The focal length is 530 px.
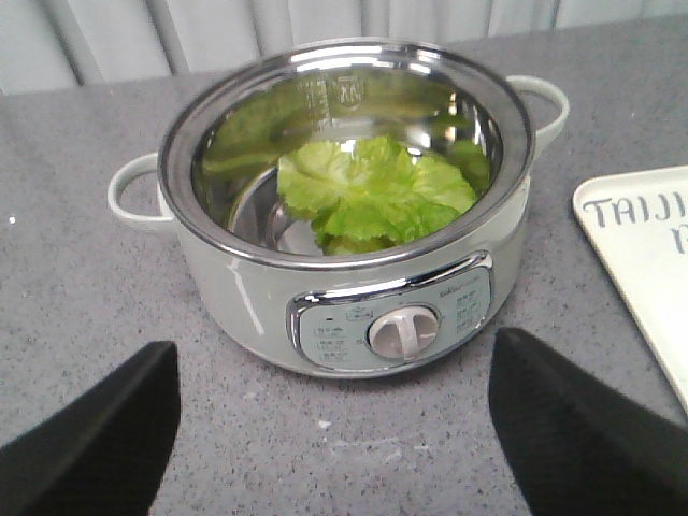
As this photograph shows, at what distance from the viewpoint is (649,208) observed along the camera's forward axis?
0.438m

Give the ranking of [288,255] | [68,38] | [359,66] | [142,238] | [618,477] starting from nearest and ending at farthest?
[618,477]
[288,255]
[359,66]
[142,238]
[68,38]

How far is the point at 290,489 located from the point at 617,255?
11.56 inches

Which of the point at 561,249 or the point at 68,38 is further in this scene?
the point at 68,38

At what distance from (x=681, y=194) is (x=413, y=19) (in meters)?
0.364

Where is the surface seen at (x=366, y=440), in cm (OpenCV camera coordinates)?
(2.2, 13.0, 33.7)

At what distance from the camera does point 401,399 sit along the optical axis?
353 mm

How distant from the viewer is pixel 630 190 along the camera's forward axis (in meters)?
0.455

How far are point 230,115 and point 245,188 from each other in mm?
58

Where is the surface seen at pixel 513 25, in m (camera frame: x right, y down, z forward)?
(0.226, -0.262, 0.665)

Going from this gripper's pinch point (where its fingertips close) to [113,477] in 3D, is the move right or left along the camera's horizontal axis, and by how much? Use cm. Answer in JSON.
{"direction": "left", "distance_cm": 3.5}

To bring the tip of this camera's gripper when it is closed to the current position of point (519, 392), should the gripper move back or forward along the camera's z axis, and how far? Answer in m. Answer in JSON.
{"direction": "back", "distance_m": 0.017}

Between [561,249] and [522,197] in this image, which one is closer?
[522,197]

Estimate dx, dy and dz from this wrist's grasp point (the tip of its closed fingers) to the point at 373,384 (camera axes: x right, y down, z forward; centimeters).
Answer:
(2.8, 7.1, 24.2)

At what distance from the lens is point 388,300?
0.273 meters

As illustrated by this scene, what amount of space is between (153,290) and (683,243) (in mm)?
420

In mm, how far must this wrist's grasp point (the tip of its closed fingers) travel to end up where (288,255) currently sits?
153

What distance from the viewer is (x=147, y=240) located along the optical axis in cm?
48.5

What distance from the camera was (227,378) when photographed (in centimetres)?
37.8

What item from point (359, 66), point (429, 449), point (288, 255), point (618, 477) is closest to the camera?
point (618, 477)

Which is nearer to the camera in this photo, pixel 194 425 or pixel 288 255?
pixel 288 255

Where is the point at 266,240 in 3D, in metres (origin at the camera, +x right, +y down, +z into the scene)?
(-0.051, 0.004, 0.412)

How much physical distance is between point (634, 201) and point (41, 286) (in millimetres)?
506

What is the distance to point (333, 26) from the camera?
658 millimetres

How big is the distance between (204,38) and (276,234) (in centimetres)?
36.2

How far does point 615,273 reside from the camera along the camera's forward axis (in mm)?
388

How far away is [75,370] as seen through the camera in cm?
39.7
